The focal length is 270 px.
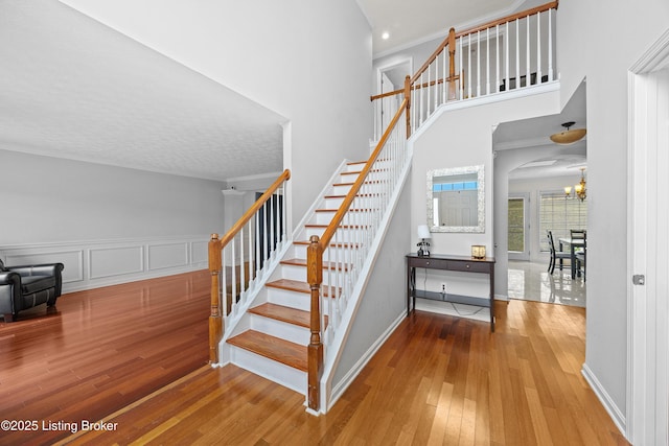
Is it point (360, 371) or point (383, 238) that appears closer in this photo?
point (360, 371)

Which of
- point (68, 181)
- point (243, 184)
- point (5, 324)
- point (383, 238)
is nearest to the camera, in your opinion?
point (383, 238)

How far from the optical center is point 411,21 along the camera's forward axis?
517 cm

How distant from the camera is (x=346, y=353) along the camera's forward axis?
6.77ft

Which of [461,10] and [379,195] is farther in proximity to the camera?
[461,10]

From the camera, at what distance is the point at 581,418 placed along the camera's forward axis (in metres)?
1.70

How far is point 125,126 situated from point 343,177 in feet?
9.01

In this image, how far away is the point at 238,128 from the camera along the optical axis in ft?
10.9

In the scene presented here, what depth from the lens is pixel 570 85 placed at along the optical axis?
2576mm

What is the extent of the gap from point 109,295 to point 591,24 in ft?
22.2

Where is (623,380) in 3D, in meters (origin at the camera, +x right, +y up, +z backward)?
(1.72, -0.94, -1.62)

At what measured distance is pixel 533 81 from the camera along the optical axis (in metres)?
4.57

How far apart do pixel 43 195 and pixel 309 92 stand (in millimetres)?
4763

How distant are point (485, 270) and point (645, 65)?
2186 millimetres

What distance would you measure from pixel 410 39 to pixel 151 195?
6.47m

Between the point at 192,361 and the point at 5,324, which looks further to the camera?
the point at 5,324

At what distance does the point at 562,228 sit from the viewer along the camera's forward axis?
8.11 m

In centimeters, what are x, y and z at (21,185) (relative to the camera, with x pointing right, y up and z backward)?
(-492, 59, -427)

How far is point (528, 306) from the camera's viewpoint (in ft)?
12.9

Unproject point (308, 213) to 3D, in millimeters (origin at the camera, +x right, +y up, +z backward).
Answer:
(-320, 117, -3396)

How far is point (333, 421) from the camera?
169 centimetres

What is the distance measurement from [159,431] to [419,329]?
2.51 meters

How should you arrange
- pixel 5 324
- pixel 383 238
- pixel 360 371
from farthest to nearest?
pixel 5 324
pixel 383 238
pixel 360 371
